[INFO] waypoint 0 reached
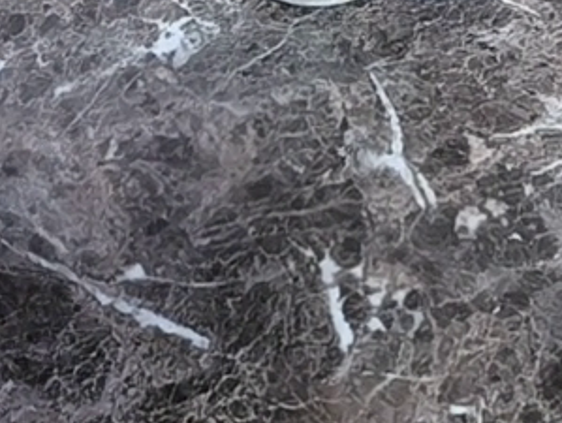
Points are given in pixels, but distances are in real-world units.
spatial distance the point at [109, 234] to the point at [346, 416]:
4.7 inches
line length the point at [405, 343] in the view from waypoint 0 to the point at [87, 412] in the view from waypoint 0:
5.1 inches
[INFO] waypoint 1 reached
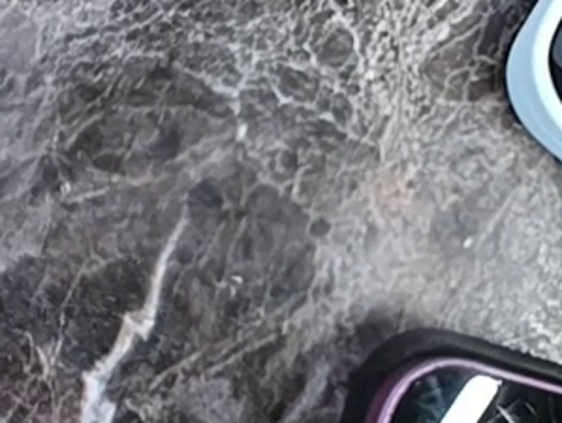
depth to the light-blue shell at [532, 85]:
4.1 inches
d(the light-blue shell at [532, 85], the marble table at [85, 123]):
3.1 inches
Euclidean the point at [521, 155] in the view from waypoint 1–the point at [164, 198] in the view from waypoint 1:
2.7 inches
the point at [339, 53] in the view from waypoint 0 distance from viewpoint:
11.8 inches
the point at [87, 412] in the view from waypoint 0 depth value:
9.3 inches
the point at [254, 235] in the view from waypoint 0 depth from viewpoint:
10.4 inches
